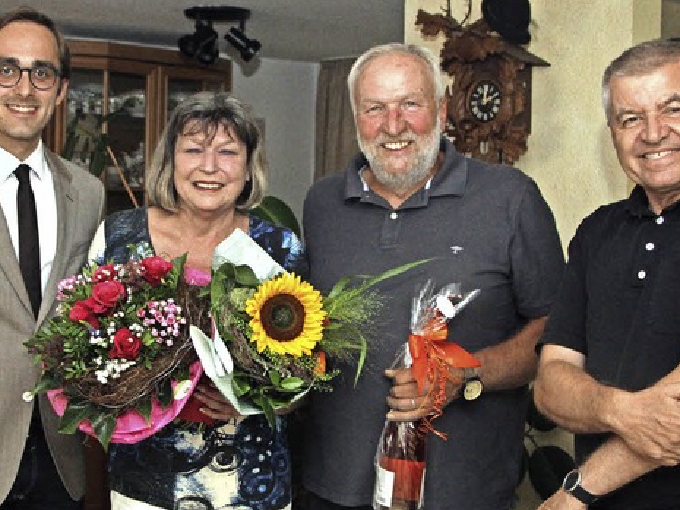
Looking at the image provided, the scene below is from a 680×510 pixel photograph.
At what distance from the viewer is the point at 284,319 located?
90.1 inches

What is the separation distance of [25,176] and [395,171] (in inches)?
35.1

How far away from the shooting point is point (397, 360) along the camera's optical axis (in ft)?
8.48

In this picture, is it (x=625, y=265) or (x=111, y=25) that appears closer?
(x=625, y=265)

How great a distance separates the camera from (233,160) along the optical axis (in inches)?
105

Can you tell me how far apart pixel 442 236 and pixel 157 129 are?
217 inches

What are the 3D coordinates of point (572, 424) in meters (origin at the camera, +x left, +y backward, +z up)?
(-0.46, -2.26, -0.34)

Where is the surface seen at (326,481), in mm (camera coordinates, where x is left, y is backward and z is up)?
(31, -2677, -535)

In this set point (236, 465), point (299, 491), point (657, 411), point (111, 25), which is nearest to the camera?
point (657, 411)

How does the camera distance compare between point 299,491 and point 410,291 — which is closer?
point 410,291

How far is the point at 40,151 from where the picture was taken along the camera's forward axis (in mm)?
2781

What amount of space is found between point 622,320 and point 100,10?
5154 millimetres

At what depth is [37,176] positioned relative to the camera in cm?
276

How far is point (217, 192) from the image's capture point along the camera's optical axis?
2.65 m

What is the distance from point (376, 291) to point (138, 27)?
525 centimetres

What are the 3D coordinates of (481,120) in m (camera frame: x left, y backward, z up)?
(-0.59, -4.72, 0.56)

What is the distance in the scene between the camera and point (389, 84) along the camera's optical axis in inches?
107

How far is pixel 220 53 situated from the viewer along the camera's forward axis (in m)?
8.31

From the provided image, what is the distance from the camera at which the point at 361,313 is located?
241cm

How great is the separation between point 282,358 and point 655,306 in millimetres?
734

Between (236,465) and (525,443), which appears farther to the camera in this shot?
(525,443)

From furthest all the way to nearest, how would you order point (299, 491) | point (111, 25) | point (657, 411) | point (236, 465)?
point (111, 25), point (299, 491), point (236, 465), point (657, 411)

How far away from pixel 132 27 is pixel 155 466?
535cm
